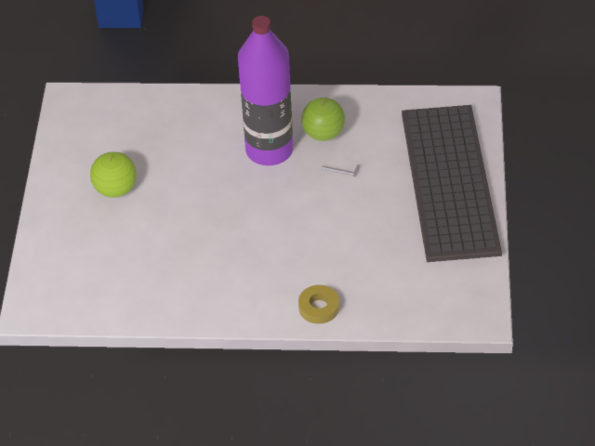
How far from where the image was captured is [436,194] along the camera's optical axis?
3027 mm

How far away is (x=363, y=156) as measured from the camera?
10.207ft

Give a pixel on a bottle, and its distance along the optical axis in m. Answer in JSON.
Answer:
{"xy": [266, 96], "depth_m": 2.969}

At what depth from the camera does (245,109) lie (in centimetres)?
301.8

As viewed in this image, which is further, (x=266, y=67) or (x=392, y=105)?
(x=392, y=105)

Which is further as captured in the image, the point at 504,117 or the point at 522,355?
the point at 504,117

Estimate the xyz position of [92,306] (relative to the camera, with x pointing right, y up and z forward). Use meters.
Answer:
(-0.347, -0.141, 2.906)

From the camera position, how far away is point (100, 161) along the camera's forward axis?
3.02 meters

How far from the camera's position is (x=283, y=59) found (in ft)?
9.63

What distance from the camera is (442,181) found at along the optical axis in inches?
119.77

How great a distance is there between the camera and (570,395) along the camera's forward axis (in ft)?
12.05

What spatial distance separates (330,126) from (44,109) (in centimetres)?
55.1

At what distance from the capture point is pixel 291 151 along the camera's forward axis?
311.5cm

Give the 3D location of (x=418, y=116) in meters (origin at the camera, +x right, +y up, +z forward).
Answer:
(0.223, 0.195, 3.149)

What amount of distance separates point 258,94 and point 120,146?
325 millimetres

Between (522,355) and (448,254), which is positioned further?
(522,355)

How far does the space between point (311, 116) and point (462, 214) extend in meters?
0.33

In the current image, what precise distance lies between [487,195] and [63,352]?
1.20 metres
